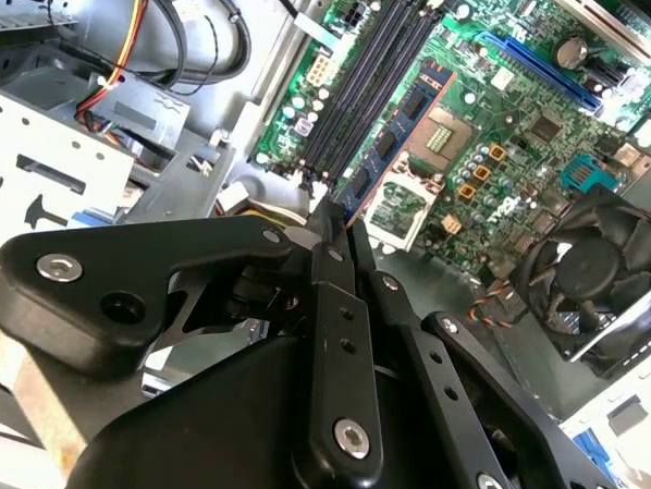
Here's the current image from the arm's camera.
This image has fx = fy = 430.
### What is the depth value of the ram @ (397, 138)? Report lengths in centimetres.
14.6 cm

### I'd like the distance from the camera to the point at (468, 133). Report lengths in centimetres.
32.7 cm

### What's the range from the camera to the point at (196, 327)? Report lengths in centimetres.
10.5 cm

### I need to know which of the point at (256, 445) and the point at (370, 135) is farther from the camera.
The point at (370, 135)

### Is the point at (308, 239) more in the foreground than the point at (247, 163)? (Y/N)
Y

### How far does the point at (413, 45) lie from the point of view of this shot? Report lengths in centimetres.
29.1 cm

